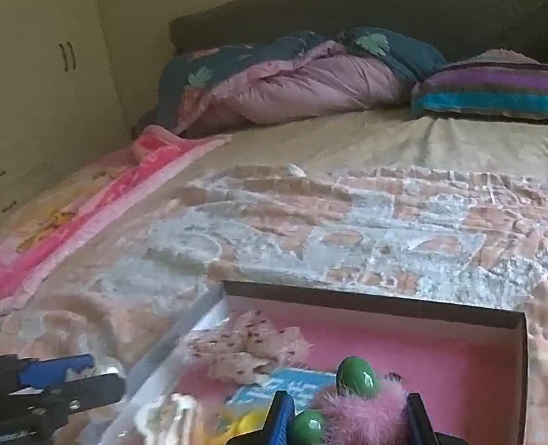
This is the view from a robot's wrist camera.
How much distance separates the camera from the pink fuzzy clip at (361, 442) in centimetres?
Answer:
9.8 cm
distance camera pixel (529, 128)
Give it in centimetres.
Answer:
87.4 cm
Which is nearer in depth, pixel (32, 278) or pixel (406, 74)?
Answer:
pixel (32, 278)
Which has more distance from the camera: pixel (343, 42) or pixel (23, 232)?
Answer:
pixel (343, 42)
am i right that pixel (236, 147) is further from camera than pixel (162, 342)
Answer:
yes
